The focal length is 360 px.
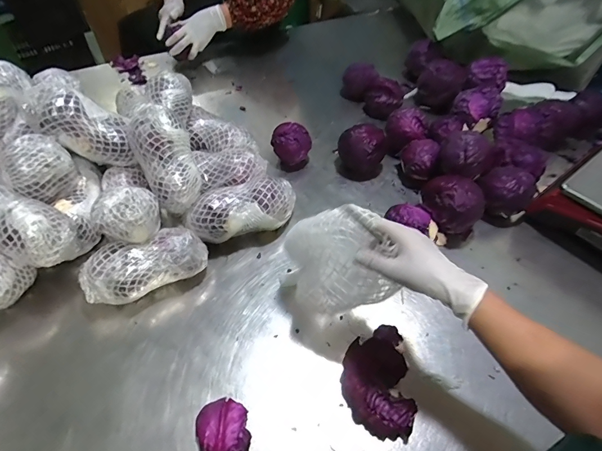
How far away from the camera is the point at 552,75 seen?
44.33 inches

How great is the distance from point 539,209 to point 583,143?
36.3 cm

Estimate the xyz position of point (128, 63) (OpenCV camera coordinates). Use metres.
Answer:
(-0.480, -0.451, 1.015)

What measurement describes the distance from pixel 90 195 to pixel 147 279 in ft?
0.660

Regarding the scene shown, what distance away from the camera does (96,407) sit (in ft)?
1.632

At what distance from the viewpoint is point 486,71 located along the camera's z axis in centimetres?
92.3

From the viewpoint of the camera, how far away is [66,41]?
214.4 centimetres

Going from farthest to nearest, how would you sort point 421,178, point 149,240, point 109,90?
point 109,90, point 421,178, point 149,240

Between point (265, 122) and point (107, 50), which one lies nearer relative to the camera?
point (265, 122)

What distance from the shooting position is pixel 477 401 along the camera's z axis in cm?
50.7

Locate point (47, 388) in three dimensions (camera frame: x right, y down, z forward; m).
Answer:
(-0.359, 0.231, 0.516)

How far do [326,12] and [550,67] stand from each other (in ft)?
4.149

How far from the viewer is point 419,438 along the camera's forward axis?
474 mm

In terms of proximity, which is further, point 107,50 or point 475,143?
point 107,50

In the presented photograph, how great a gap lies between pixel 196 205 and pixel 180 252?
0.295 feet

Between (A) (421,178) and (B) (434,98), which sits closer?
(A) (421,178)

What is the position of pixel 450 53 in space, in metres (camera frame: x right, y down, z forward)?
(0.414, -0.476, 1.007)

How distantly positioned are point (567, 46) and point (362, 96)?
873mm

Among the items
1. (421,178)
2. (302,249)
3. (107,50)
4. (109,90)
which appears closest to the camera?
(302,249)

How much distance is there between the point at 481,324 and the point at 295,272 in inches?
11.88

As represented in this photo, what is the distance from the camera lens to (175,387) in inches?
20.04

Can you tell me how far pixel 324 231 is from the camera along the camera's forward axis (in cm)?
47.7

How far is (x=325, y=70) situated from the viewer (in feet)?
3.654
